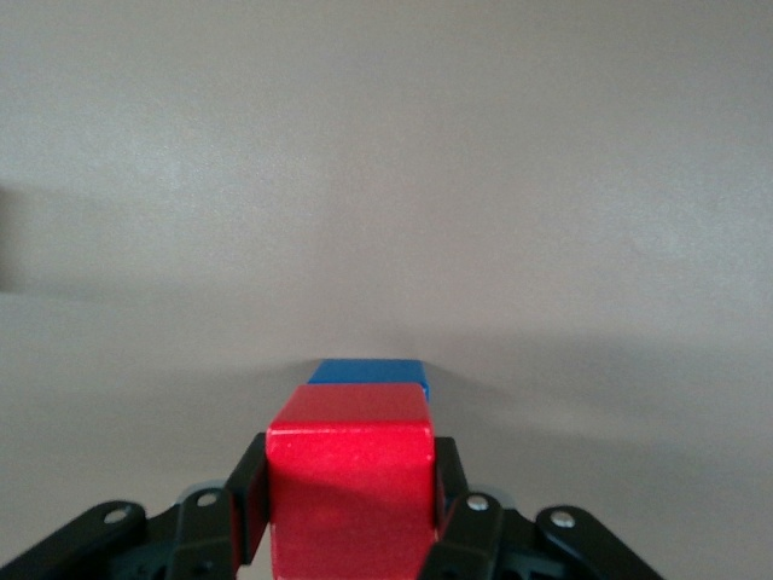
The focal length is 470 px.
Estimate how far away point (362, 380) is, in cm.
20.2
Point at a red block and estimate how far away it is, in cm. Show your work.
Location: (350, 447)
Edge pixels: (270, 483), (434, 480)
Apparent span = sqrt((434 - 270)^2 + (483 - 480)^2) = 164 px
Physical span ≈ 4.7 cm
Distance = focal length * physical span / apparent span = 470 * 4.7 / 164 = 13.5 cm
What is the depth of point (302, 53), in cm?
22.0
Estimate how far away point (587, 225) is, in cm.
22.3
